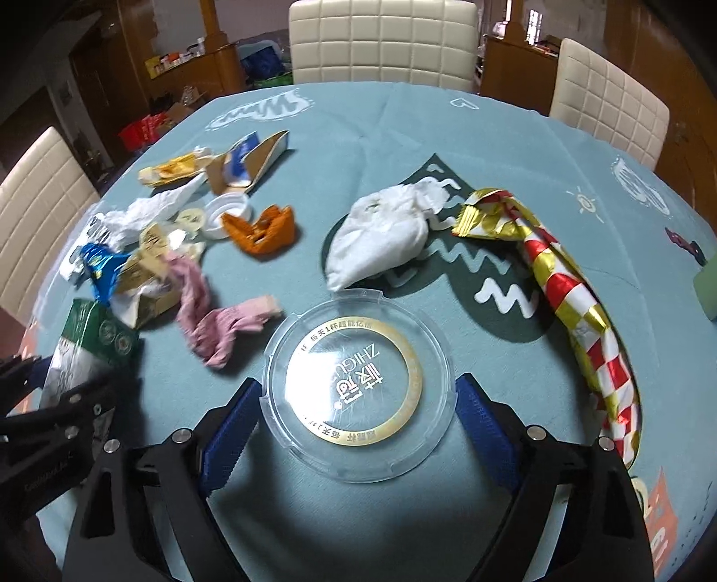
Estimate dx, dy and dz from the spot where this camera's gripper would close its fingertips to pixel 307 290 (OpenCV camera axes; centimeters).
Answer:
(-2.9, -4.4, 1.7)

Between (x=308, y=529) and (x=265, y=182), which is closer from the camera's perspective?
(x=308, y=529)

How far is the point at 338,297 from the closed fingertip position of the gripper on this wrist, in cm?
4.3

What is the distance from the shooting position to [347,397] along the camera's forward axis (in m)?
0.113

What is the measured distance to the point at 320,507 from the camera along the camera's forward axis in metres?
0.093

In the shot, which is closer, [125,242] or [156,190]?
[125,242]

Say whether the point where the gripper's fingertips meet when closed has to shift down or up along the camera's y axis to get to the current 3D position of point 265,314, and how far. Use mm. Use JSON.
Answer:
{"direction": "up", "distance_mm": 31}

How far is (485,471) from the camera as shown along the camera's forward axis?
0.097m

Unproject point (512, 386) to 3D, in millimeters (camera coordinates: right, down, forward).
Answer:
(76, 40, 115)

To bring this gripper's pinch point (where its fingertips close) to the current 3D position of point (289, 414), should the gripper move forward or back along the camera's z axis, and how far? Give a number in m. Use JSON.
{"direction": "back", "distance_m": 0.018}

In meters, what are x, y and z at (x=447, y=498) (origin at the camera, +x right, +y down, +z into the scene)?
(0.038, 0.084, 0.092)

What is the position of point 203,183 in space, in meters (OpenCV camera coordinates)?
(-0.146, -0.114, 0.212)

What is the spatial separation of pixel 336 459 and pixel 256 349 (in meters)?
0.066

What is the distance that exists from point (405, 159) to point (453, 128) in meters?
0.104

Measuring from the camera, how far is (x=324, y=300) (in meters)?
0.143

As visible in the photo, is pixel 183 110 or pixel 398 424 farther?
pixel 183 110

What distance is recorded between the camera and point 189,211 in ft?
0.550

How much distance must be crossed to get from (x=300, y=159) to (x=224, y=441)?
0.226 m

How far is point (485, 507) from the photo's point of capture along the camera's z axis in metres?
0.088

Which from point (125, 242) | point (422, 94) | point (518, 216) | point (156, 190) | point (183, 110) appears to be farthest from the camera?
point (183, 110)

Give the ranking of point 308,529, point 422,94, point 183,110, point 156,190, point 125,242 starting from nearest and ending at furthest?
point 308,529 < point 125,242 < point 156,190 < point 422,94 < point 183,110

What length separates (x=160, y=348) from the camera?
132 millimetres

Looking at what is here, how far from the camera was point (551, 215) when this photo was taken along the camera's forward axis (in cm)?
17.5

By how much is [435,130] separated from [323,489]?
316 mm

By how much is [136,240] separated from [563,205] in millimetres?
372

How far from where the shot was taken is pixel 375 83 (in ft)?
1.142
